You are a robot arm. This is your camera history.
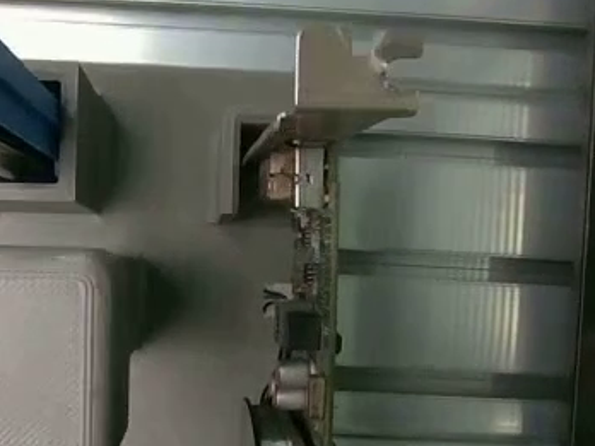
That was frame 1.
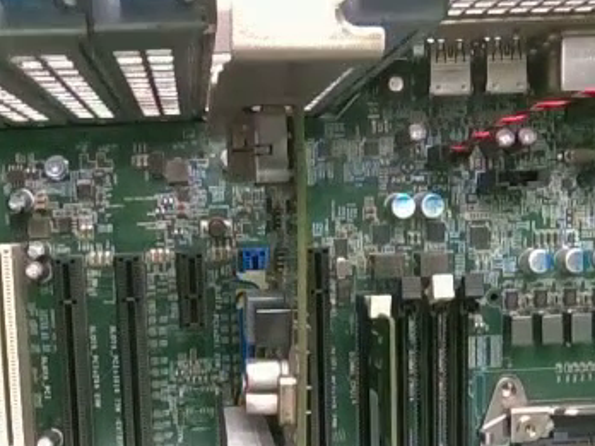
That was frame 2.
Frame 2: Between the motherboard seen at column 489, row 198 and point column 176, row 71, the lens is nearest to point column 176, row 71.
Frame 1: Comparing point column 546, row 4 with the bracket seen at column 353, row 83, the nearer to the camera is the bracket seen at column 353, row 83.
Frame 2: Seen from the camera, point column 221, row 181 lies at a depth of 22.6 centimetres.
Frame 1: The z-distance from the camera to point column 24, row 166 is 16.9 centimetres.
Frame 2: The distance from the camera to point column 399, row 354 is 23.1 centimetres.
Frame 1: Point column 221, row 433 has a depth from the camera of 21.9 centimetres.
